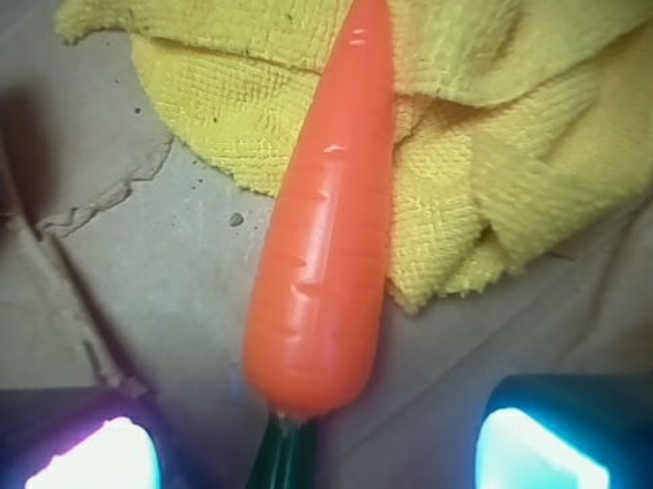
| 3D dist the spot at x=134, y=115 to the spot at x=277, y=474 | 0.101 metres |
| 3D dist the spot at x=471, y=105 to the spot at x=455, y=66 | 0.009 metres |
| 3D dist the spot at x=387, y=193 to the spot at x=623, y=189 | 0.046 metres |
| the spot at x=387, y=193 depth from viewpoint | 0.099 metres |
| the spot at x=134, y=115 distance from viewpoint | 0.122 metres |
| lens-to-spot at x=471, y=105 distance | 0.096 metres |
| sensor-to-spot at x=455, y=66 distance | 0.094 metres |
